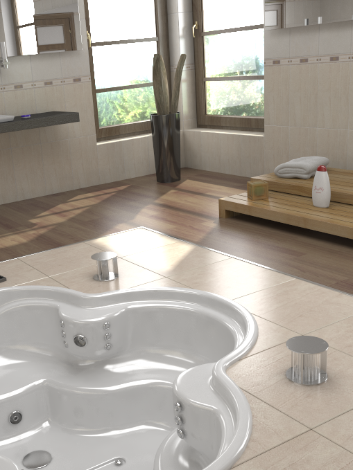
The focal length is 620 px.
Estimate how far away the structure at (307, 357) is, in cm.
230.1
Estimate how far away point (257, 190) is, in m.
4.390
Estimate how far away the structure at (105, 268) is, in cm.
356.3
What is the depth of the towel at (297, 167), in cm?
472.8
